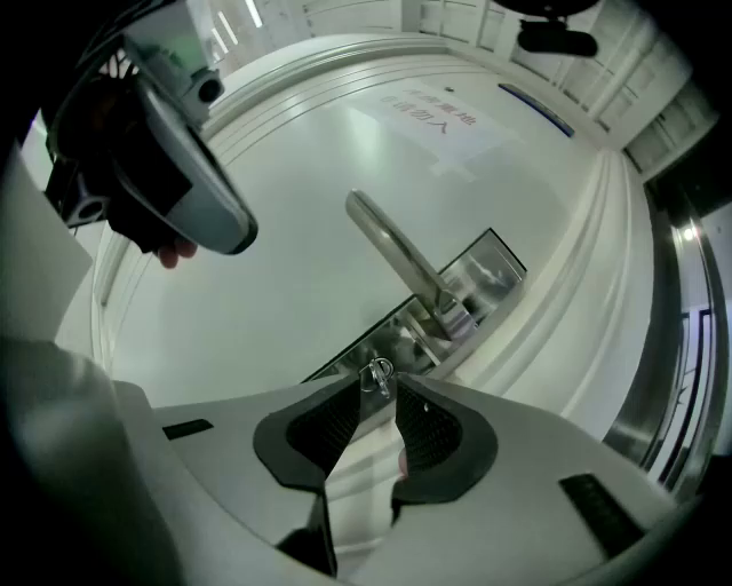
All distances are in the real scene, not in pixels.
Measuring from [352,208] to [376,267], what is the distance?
0.074 meters

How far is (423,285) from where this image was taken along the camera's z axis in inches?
4.27

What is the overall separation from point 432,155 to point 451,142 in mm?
58

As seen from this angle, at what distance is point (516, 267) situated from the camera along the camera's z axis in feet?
0.563

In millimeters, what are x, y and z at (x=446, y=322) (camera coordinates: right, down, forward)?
(50, 20, 105)

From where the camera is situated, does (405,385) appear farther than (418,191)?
No

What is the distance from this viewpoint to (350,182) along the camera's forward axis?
0.209m

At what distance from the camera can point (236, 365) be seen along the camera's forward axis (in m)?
0.171

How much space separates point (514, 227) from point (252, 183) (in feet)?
1.312

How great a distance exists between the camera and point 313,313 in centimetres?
17.8

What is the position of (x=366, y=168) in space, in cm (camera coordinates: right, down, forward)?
(-0.5, -17.3, 21.3)

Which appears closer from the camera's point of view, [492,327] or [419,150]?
[492,327]

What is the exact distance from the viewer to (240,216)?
64 mm

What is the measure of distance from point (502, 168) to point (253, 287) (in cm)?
41.4

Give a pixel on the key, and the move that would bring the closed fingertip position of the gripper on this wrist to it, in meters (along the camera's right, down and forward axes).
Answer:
[375, 373], offset (0.012, 0.024, 0.046)

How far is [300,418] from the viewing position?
0.056 metres

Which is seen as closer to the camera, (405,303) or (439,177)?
(405,303)

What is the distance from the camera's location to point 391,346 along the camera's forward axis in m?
0.157
